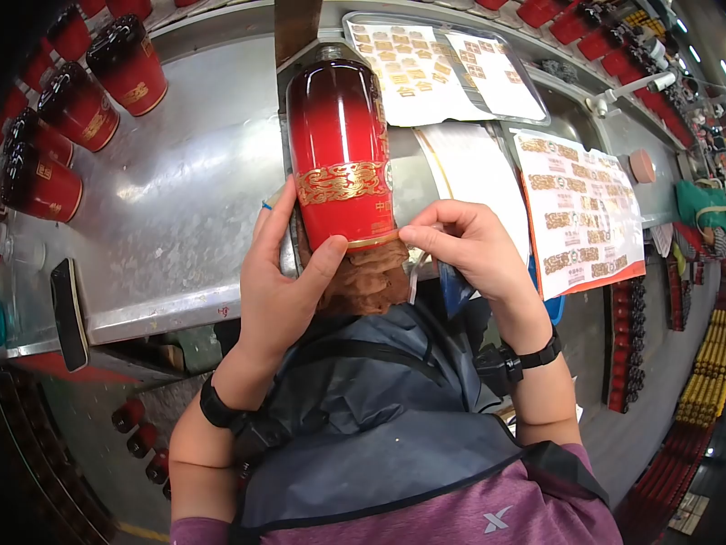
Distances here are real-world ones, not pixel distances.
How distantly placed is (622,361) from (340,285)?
2.04m

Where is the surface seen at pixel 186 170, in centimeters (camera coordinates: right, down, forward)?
(-22.3, -12.6, 28.1)

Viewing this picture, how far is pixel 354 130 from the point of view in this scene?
205mm

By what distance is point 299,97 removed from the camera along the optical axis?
195mm

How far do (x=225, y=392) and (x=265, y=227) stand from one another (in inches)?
6.08

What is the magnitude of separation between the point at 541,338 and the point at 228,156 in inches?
16.00

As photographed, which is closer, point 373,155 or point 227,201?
point 373,155

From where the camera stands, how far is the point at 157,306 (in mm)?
263

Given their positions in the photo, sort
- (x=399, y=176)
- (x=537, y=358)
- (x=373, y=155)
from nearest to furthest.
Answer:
(x=373, y=155)
(x=537, y=358)
(x=399, y=176)

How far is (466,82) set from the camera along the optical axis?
360 mm

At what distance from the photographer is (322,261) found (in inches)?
8.02

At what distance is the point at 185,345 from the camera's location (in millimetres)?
834

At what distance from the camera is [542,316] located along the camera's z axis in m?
0.23

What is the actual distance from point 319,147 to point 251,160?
13.9 centimetres

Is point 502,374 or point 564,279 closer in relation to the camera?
point 502,374

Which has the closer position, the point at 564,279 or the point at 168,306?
the point at 168,306

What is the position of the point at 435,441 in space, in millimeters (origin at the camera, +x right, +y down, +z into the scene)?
(60, 146, 204)

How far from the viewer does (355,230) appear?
21.2cm

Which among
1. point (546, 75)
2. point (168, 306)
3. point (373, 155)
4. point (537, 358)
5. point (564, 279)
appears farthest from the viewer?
point (546, 75)

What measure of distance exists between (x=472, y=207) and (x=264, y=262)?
0.18 metres

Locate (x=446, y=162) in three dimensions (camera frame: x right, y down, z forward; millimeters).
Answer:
(111, -151, 347)

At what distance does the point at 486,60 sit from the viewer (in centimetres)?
37.2

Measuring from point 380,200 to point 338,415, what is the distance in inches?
9.06
